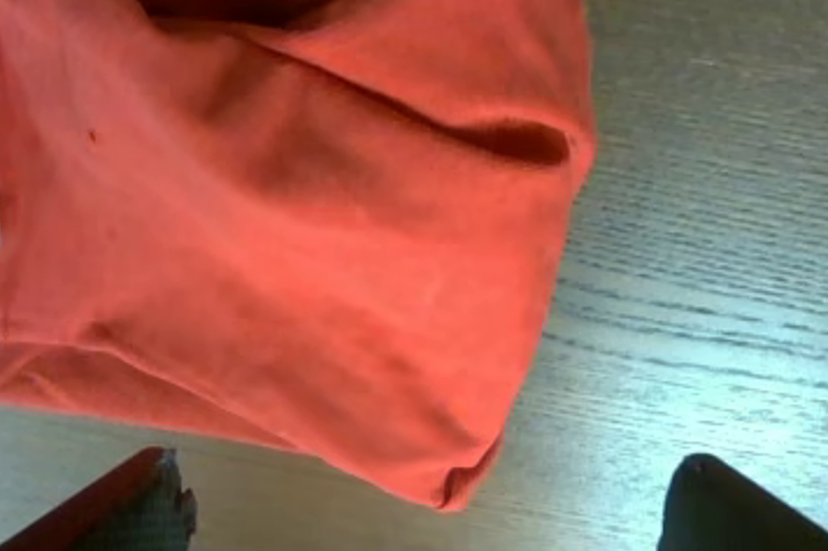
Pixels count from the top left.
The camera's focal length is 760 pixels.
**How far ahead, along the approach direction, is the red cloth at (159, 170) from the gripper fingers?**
9.4 centimeters

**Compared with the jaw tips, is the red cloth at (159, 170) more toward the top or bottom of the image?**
Top

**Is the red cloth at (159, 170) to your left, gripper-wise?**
Yes

